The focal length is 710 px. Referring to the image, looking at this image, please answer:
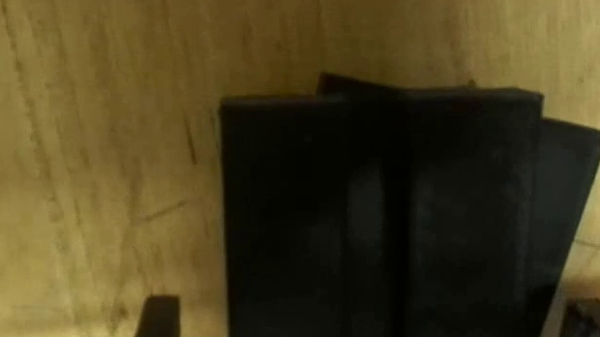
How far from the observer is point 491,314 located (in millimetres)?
160

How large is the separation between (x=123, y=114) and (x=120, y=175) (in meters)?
0.015

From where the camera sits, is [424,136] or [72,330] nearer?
[424,136]

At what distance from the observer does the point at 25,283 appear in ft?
0.574

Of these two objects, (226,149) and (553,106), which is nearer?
(226,149)

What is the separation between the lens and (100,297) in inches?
6.96

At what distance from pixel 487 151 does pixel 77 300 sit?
10.6 cm

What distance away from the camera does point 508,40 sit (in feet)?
0.560

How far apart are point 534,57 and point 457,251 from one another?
50mm

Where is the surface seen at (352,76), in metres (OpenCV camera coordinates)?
(0.012, -0.021, 0.170)

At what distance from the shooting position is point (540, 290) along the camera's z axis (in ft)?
0.596

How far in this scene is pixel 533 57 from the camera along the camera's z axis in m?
0.172

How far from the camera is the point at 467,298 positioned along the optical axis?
15.9cm

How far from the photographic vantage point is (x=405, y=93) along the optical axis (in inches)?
6.14

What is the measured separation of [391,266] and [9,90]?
0.098 m

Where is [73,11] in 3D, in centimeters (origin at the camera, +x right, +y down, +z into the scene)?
(-5.2, -3.6, 16.3)

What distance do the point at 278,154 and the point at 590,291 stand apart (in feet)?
0.301

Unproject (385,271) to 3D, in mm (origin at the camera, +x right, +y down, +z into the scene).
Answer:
(19, 23, 159)

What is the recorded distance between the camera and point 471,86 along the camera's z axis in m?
0.172

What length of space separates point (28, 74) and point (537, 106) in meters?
0.113
